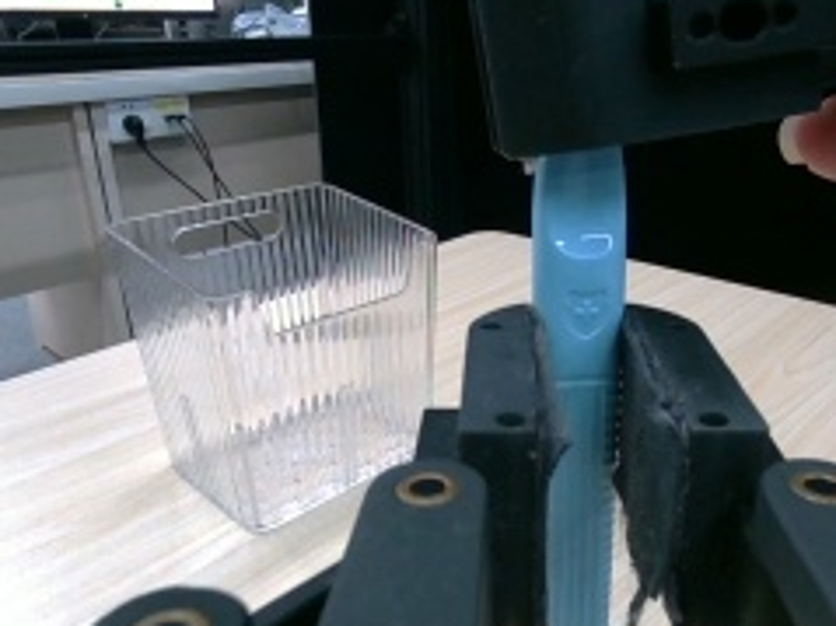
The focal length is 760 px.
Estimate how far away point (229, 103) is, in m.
1.534
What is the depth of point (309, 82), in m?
1.625
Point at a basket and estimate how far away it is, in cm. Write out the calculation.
Position in the image: (278, 281)
Edges: (261, 198), (335, 493)
Apparent span = sqrt((335 - 261)**2 + (493 - 198)**2) = 304 px
Real span ~ 14.2 cm
Distance from the camera = focal length * real span / apparent span = 760 * 14.2 / 304 = 35.5 cm
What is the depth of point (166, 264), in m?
0.332
